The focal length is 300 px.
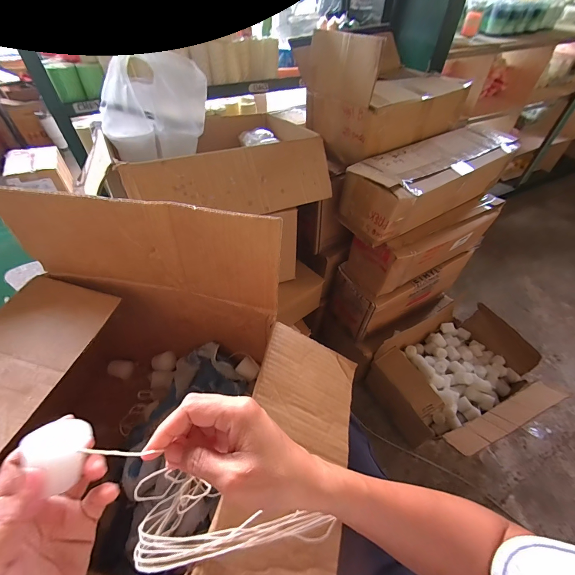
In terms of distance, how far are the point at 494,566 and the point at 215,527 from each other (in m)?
0.242

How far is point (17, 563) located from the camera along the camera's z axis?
19.0cm

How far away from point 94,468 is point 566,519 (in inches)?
50.48

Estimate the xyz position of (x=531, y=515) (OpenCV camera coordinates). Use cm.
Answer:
(71.3, 66.6, 86.6)

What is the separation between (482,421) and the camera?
0.846 m

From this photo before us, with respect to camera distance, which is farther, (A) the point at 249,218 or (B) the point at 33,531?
(A) the point at 249,218

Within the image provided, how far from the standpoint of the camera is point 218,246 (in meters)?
0.396

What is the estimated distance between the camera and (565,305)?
141.2 centimetres

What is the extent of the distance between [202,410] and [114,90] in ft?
2.299

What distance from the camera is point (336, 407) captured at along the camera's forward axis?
1.407 ft

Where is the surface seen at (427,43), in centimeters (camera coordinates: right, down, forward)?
(53.0, -92.5, 112.2)

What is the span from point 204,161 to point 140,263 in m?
0.240

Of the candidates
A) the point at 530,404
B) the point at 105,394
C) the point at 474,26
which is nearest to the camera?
the point at 105,394

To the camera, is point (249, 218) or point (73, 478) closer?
point (73, 478)

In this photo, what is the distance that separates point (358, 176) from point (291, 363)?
50.8cm

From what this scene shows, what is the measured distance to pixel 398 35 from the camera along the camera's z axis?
1.203 meters

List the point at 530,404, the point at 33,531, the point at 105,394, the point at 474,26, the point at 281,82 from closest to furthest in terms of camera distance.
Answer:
1. the point at 33,531
2. the point at 105,394
3. the point at 530,404
4. the point at 281,82
5. the point at 474,26

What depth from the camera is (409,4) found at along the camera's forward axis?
112.2 cm

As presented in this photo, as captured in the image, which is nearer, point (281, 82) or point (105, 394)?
point (105, 394)

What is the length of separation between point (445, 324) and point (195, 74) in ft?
3.736

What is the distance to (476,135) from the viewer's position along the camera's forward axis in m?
0.924

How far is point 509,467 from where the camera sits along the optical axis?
940 millimetres

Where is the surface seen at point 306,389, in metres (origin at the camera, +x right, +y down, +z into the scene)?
(0.027, 0.141, 0.411)
